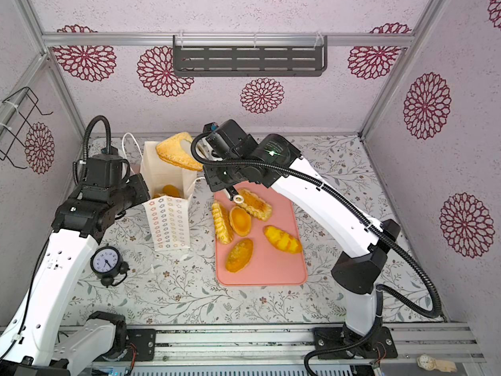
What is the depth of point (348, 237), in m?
0.470
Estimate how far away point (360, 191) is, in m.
1.064
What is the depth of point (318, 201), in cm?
47.6
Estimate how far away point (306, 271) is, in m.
0.866
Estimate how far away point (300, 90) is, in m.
1.134
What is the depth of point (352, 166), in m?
1.137
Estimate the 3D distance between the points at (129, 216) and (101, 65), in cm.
53.5
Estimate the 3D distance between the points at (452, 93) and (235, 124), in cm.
72.5
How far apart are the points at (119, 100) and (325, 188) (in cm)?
90.8
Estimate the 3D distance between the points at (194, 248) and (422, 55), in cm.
96.2
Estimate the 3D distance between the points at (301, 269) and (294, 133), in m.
0.598
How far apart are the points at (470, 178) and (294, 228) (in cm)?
48.1
